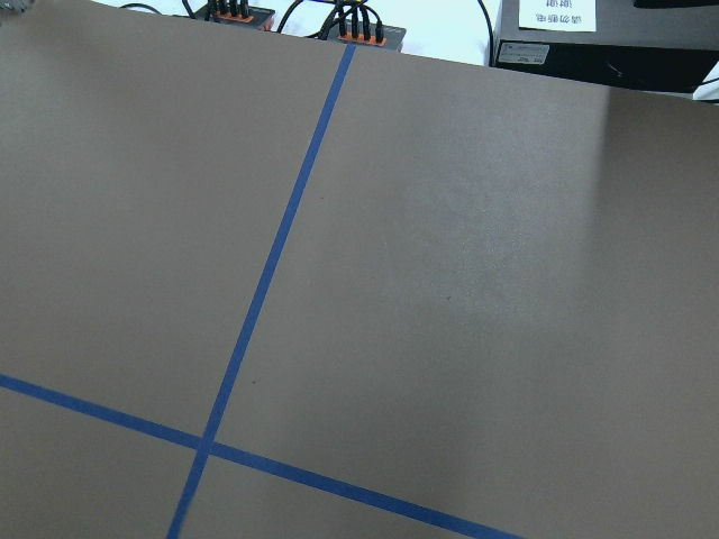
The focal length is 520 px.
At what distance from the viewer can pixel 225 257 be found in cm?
45.6

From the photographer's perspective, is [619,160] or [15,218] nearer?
[619,160]

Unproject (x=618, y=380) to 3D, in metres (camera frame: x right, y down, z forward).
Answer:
(0.197, 0.086, 0.394)

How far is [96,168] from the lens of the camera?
49.8 centimetres

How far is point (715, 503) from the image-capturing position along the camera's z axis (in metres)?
0.361

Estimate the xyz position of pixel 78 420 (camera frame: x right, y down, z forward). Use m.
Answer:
(-0.229, 0.124, 0.420)

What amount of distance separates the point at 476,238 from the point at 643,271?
0.442 ft

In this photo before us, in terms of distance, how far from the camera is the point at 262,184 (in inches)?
18.79

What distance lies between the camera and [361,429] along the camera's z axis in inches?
15.69

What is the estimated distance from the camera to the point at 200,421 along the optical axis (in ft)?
1.349

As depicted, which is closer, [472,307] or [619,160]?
[472,307]

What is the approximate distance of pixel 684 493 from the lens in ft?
1.196

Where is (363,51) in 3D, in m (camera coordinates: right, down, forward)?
(0.004, -0.216, 0.517)

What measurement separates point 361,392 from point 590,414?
0.568 feet

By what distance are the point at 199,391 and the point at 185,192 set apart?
18.4cm

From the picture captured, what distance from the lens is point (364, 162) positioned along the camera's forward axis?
476 mm

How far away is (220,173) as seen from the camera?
48.5 centimetres

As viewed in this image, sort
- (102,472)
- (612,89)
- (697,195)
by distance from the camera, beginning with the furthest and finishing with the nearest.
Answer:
(612,89)
(697,195)
(102,472)

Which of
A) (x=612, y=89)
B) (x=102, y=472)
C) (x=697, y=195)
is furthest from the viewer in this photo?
(x=612, y=89)

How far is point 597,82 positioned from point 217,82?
1.348ft

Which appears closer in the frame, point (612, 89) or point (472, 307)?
point (472, 307)

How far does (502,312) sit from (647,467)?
0.149 meters

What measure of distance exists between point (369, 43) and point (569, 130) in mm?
268
